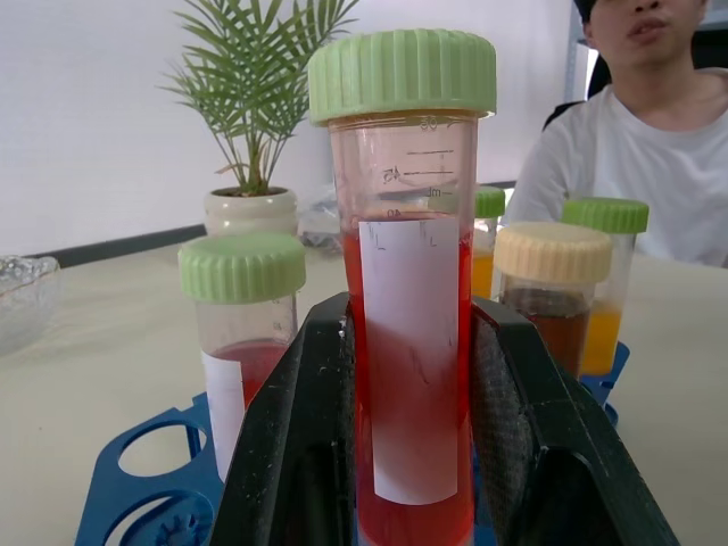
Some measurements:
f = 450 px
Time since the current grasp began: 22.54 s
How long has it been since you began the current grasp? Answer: It has been 22.54 s since the current grasp began.
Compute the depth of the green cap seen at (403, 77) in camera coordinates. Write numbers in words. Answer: Seven centimetres
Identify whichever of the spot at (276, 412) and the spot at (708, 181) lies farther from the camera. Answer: The spot at (708, 181)
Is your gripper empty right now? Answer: No, it's holding a tube.
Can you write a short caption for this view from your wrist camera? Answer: A robot gripper holds a capped tube of red liquid above a table, with more tubes in a blue rack behind it.
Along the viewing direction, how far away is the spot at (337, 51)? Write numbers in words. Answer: Seven centimetres
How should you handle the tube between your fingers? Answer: Keep it upright and grip it gently.
